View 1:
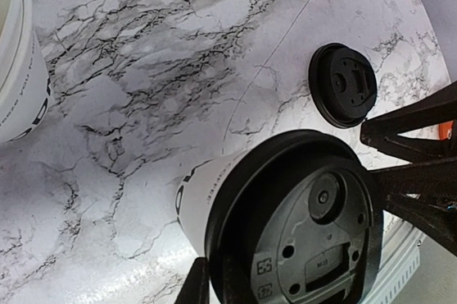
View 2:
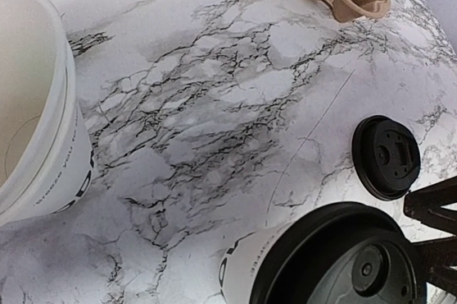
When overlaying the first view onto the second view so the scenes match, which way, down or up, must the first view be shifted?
Down.

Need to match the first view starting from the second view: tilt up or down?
Down.

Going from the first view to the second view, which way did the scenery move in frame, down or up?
Down.

